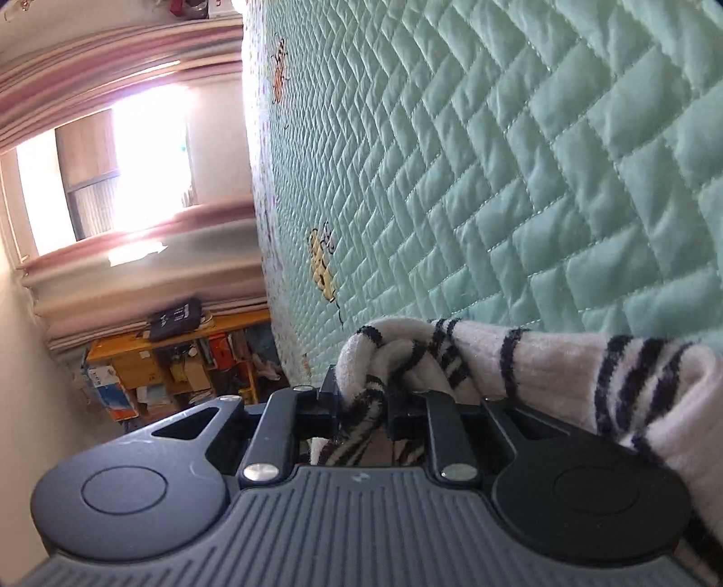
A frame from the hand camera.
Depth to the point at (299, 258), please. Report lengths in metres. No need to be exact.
0.51 metres.
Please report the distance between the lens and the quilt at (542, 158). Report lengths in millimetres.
80 millimetres.
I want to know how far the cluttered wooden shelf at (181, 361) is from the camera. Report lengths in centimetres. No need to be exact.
221 centimetres.
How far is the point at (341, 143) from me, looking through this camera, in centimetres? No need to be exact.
23 centimetres.
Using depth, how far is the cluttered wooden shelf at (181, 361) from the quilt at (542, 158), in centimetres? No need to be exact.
260 centimetres.
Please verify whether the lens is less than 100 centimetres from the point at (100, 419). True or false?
False.
